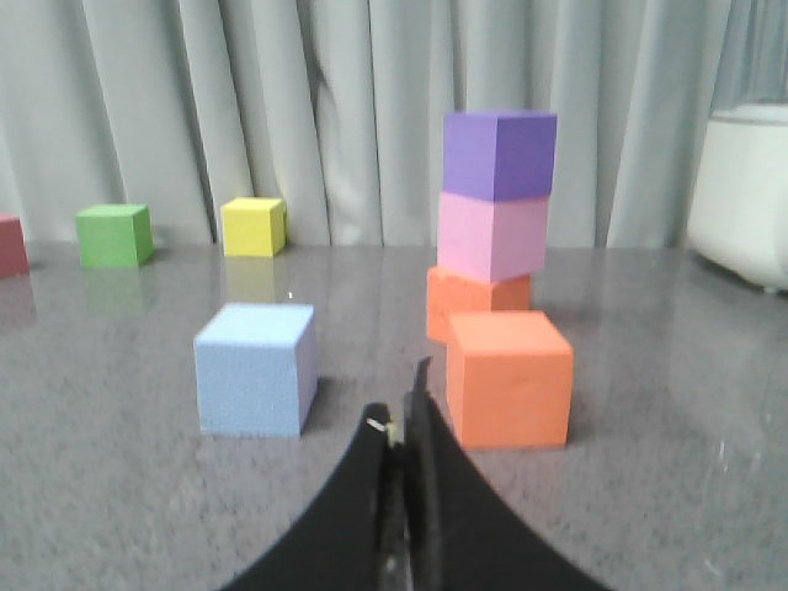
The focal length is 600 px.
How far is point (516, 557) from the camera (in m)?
0.066
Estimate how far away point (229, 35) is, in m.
0.734
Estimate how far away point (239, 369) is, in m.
0.353
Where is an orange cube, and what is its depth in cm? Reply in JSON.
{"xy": [510, 362], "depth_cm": 33.7}
